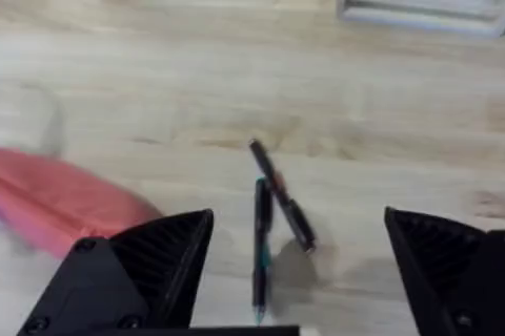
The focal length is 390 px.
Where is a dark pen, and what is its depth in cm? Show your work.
Location: (295, 215)
Edges: (255, 139), (312, 250)
Span in pixels = √((312 - 255)² + (250 - 139)²) = 125 px
Physical span ≈ 13.1 cm
Distance = focal length · physical span / span in pixels = 390 · 13.1 / 125 = 40.9 cm
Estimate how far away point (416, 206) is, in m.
0.380
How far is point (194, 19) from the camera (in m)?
0.466
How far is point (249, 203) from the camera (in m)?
0.399
